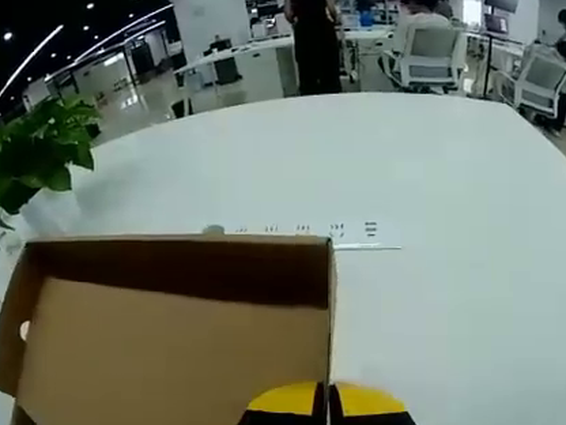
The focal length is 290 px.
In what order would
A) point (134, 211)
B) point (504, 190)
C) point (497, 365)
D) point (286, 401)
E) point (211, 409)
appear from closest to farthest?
point (286, 401), point (211, 409), point (497, 365), point (504, 190), point (134, 211)

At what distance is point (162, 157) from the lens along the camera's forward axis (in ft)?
2.177

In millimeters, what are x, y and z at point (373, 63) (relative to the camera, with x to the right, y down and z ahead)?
(790, -1434, 2349)

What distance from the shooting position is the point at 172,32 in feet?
14.044

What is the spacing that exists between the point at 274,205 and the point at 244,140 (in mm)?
261

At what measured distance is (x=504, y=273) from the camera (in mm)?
242

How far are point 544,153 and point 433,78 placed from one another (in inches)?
68.86

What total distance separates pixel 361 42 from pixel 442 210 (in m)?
2.582

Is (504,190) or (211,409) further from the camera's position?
(504,190)

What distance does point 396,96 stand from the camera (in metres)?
0.708

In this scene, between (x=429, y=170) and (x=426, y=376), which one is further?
(x=429, y=170)

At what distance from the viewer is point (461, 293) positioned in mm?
238

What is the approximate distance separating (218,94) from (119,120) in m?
2.063

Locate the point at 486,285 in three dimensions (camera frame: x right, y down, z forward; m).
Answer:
(0.211, 0.070, 0.237)

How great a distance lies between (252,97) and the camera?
2.886 meters

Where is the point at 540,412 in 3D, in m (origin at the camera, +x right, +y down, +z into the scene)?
(0.217, 0.162, 0.121)

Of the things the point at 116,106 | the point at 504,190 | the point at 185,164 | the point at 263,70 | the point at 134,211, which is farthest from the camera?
the point at 116,106

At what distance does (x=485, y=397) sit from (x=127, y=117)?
17.832ft

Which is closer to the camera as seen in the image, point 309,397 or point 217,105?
point 309,397

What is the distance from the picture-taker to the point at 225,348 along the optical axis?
0.146m

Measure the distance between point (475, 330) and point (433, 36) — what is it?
2.009 metres

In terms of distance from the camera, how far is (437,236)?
30.3cm

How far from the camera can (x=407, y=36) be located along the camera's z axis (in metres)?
1.524
